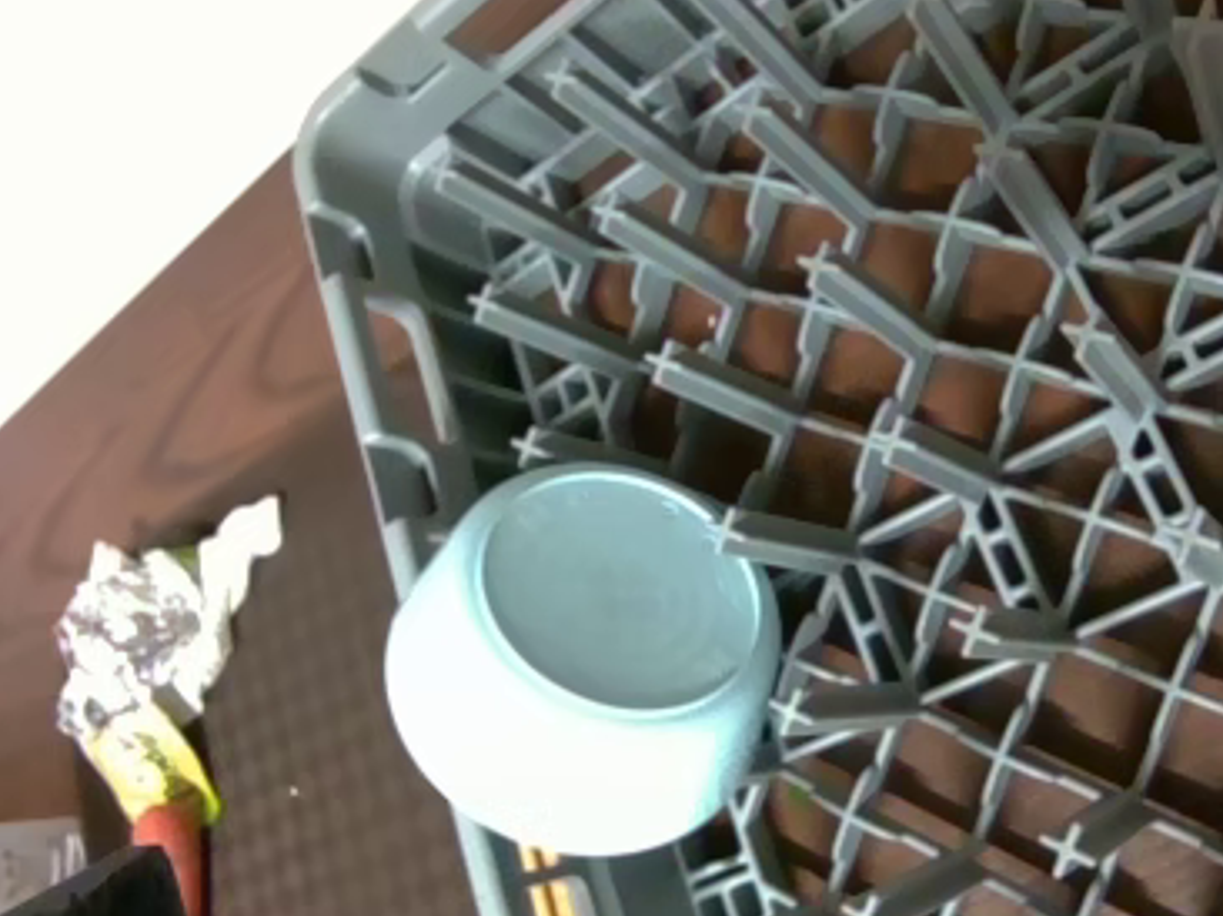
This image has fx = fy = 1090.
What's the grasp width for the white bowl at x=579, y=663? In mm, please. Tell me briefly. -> About 104 millimeters.
